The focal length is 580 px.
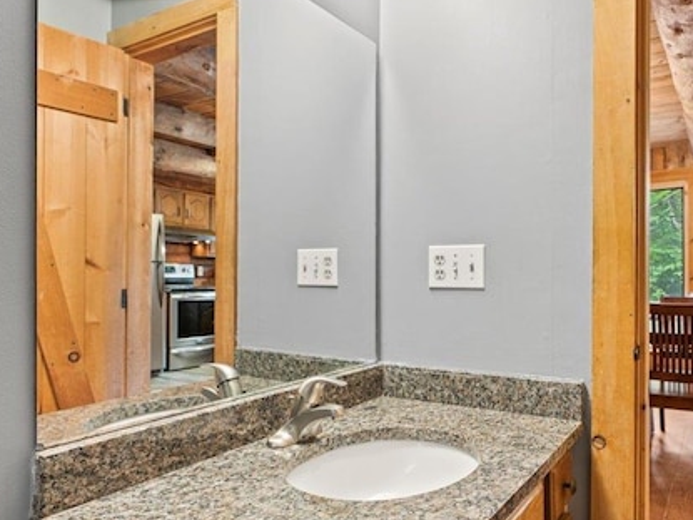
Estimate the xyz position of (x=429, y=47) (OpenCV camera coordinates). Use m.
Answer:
(0.23, -0.56, 1.55)

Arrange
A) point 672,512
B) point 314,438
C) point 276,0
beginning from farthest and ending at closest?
point 672,512 > point 276,0 > point 314,438

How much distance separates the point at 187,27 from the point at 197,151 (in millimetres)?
248

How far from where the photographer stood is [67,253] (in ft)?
3.10

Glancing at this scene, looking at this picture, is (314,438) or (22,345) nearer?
(22,345)

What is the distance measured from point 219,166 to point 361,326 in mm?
567

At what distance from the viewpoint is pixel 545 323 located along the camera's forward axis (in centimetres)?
133

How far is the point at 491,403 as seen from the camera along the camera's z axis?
1.38 meters

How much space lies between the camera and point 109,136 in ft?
3.44

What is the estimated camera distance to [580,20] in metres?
1.31

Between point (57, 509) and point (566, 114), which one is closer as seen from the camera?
point (57, 509)

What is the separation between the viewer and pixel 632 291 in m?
1.22

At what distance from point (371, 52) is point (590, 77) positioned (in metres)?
0.60

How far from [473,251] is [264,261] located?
1.70 feet

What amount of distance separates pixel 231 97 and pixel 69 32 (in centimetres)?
42

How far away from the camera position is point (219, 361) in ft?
4.24

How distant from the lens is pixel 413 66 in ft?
5.16

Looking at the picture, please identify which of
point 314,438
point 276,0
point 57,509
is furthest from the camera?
point 276,0

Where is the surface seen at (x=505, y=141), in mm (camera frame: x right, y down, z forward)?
(389, -289, 1402)

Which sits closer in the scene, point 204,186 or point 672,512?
point 204,186

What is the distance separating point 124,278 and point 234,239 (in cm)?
33

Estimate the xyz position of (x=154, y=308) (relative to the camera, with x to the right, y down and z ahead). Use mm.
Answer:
(-360, 92, 1127)

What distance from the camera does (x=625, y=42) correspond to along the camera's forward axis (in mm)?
1241
